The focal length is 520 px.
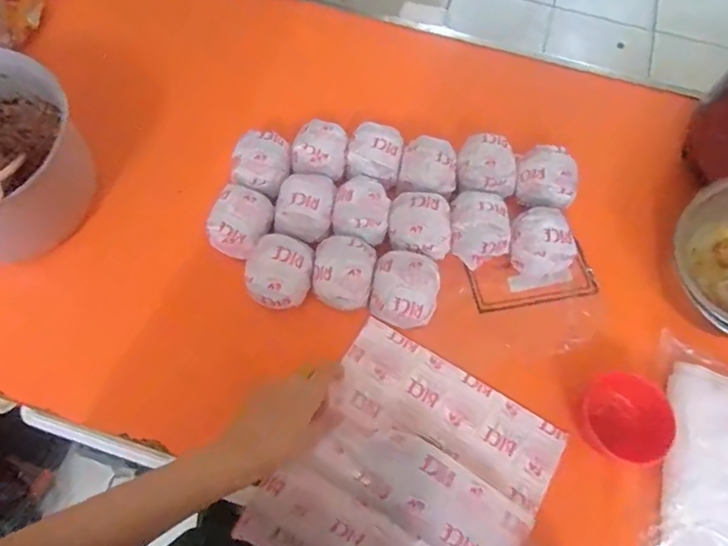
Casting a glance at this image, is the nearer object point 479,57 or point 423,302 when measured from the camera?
point 423,302

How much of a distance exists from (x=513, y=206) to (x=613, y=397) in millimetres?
259

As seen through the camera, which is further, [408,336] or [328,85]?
[328,85]

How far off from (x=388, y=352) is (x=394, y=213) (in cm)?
16.4

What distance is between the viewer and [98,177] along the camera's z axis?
70.3 cm

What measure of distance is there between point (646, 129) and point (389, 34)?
15.86 inches

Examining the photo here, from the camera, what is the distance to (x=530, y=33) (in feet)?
6.900

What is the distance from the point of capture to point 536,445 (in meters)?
0.555

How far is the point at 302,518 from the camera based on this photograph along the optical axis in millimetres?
530

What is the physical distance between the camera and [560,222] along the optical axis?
61.4cm

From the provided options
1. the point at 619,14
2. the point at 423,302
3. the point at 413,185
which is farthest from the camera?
the point at 619,14

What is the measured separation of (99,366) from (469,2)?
2057 mm

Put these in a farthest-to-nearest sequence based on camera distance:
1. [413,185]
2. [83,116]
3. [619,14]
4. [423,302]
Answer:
[619,14] → [83,116] → [413,185] → [423,302]

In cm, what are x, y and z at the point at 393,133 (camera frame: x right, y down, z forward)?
(3.8, -17.8, 66.3)

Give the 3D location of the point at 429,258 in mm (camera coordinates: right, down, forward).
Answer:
(73, -16, 588)

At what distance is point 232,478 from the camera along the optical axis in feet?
1.465

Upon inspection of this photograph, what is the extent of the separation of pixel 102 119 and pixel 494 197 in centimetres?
56.2

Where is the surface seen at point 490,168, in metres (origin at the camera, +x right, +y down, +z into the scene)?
(0.156, -0.128, 0.643)

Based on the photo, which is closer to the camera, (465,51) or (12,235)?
(12,235)

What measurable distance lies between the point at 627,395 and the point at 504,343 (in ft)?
0.444

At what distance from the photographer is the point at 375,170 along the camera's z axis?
65.5 cm

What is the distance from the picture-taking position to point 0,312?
66.5cm

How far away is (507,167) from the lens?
2.117 ft
